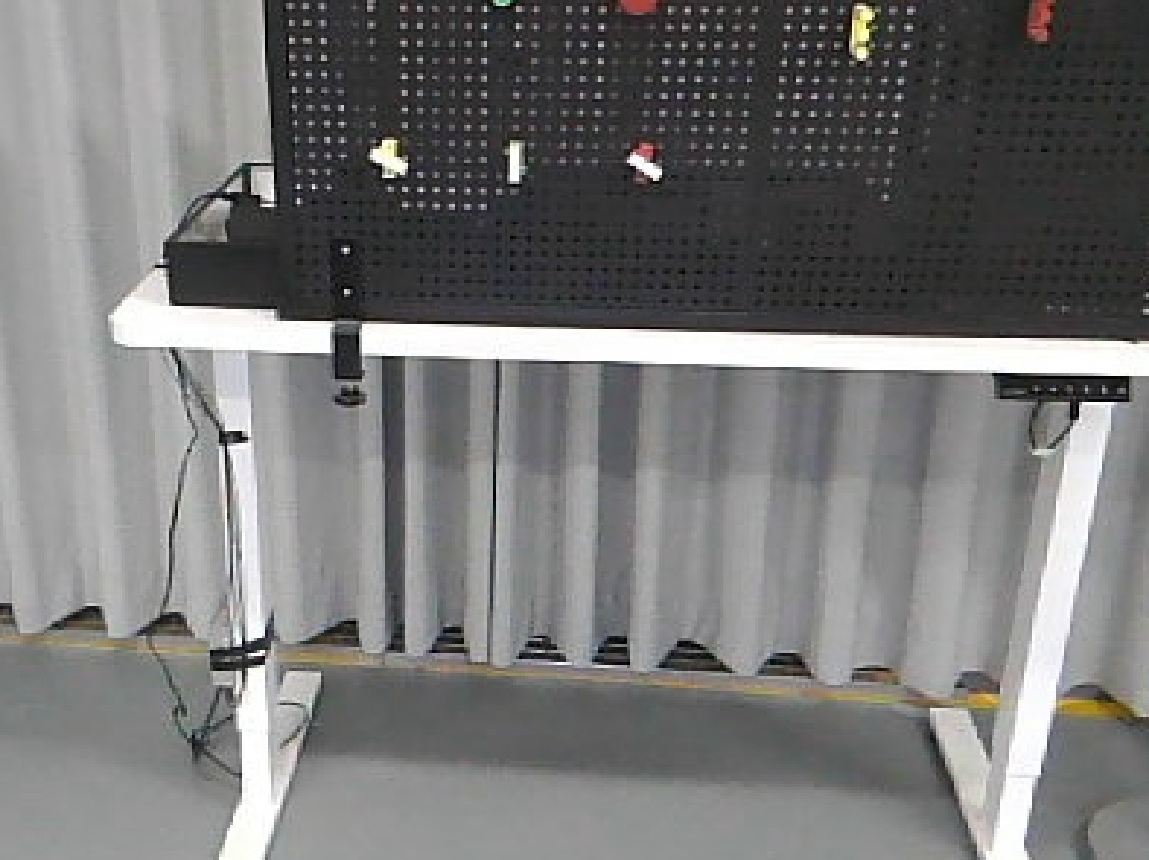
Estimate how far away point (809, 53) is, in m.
1.380
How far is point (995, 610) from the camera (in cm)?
240.3
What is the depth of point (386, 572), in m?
2.367
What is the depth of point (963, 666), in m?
2.403
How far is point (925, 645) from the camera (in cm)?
232.6
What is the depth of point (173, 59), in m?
2.127
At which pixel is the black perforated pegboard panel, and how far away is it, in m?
(797, 88), 1.384 m
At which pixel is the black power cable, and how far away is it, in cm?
(196, 418), 228.4 cm
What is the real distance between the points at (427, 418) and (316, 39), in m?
0.959
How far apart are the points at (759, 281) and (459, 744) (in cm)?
104.1
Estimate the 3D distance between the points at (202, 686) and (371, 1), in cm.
138.6
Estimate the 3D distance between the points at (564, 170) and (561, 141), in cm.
2.8
